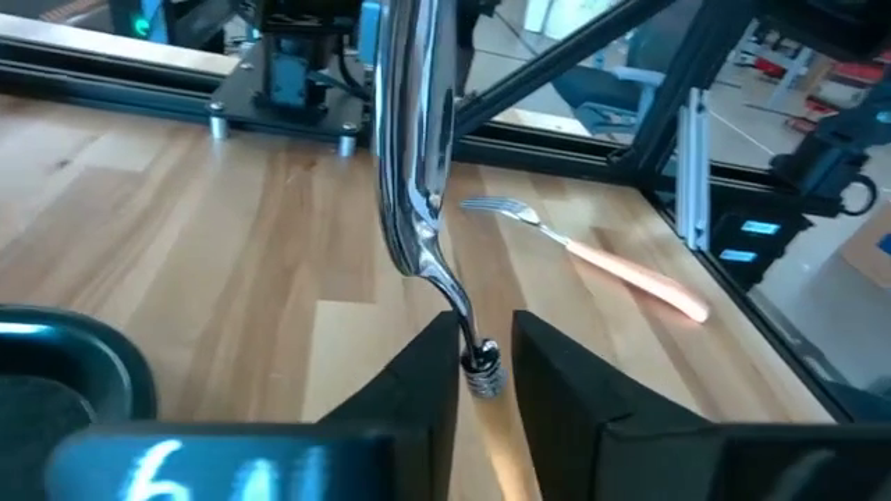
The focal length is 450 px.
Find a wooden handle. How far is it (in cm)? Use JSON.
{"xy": [642, 277], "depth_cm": 33.4}
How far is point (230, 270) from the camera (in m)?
0.262
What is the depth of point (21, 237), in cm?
24.6
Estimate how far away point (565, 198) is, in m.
0.429
